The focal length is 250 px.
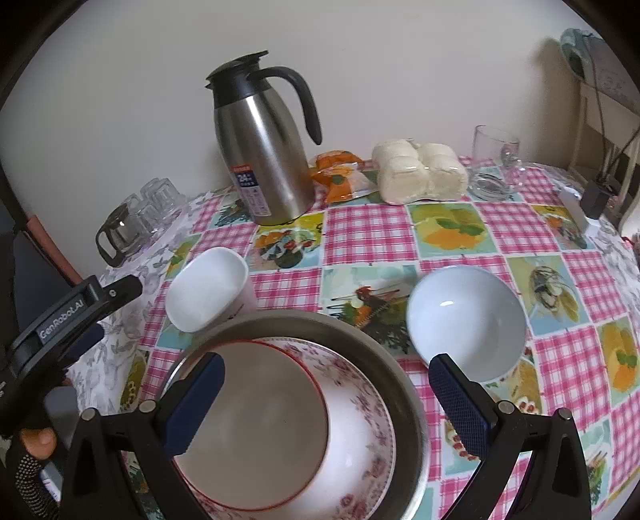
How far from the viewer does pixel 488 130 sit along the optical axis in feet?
0.951

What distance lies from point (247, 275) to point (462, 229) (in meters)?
0.290

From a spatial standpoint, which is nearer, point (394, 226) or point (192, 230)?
point (394, 226)

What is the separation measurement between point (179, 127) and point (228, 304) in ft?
1.675

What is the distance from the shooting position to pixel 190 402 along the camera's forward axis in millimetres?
71

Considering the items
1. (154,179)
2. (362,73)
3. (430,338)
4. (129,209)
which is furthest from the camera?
(154,179)

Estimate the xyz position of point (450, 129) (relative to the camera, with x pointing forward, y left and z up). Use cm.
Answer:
(41.0, -27.5, 33.4)

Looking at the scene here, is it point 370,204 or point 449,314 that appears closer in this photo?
point 449,314

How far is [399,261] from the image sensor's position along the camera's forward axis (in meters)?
0.298

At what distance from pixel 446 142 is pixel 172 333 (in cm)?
63.9

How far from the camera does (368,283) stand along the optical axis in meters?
0.287

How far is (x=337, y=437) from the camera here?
0.541ft

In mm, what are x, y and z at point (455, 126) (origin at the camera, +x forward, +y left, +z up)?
(401, -287, 340)

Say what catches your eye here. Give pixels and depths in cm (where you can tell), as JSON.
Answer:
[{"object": "glass mug", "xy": [494, 148]}, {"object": "pink floral bowl", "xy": [360, 424], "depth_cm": 16.6}, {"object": "steel thermos jug", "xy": [264, 160], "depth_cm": 31.0}, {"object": "orange packet", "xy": [340, 176], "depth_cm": 36.9}, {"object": "steel pan", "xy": [404, 384], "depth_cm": 15.9}, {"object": "red-rimmed bowl", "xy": [260, 420]}]

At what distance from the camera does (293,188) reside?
0.361m

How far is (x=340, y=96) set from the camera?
1.272 feet

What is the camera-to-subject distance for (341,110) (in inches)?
16.23

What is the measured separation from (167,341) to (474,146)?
0.570 m
